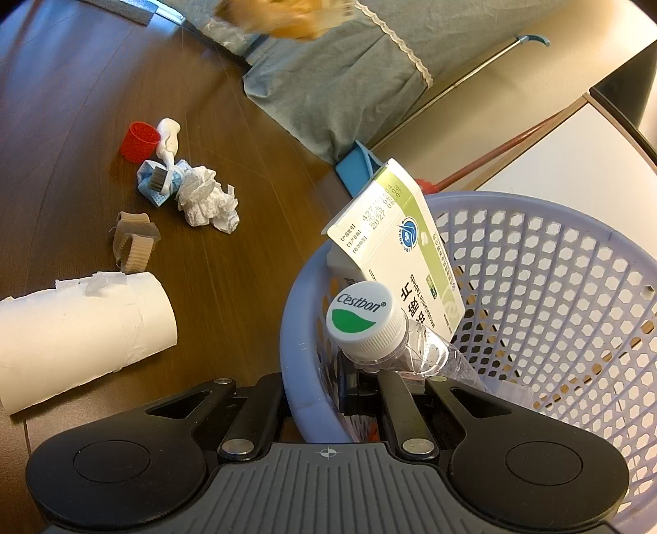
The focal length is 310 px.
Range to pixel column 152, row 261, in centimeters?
About 19 cm
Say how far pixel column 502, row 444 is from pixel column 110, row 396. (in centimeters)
About 17 cm
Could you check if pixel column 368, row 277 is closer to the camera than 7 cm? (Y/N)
N
